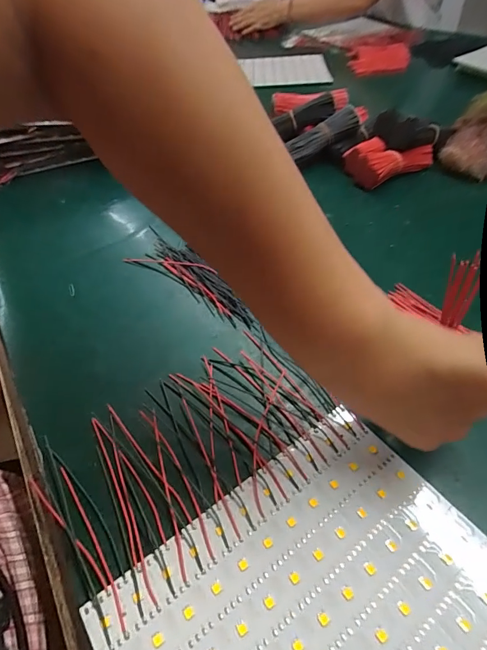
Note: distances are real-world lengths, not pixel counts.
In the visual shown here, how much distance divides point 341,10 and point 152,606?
1315 mm

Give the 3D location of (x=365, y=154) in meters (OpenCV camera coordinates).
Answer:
(0.161, -0.225, 0.505)

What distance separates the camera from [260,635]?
0.208 metres

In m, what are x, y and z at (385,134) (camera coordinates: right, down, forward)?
(0.202, -0.269, 0.543)

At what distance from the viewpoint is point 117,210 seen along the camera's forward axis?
0.519 metres

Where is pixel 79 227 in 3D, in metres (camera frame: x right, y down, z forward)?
(-0.220, -0.131, 0.512)

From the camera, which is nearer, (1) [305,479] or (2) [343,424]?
(1) [305,479]

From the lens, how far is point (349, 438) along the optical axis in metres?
0.281

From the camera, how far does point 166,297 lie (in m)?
0.400

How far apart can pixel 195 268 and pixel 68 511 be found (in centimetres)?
25.3

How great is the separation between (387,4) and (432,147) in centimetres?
79.0

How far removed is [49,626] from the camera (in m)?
0.272

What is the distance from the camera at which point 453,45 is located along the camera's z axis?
86.9cm

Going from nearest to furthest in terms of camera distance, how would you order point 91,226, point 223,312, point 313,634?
1. point 313,634
2. point 223,312
3. point 91,226

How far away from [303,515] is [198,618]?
83 millimetres

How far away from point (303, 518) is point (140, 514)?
108 mm

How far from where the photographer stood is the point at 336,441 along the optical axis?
281 mm

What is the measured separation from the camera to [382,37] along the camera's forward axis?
1.011 m

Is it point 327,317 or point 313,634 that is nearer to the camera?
point 327,317

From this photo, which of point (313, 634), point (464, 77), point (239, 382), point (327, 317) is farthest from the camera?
point (464, 77)

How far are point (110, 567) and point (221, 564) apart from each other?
0.221 feet

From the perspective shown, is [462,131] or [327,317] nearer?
[327,317]

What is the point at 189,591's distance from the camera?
0.222 metres
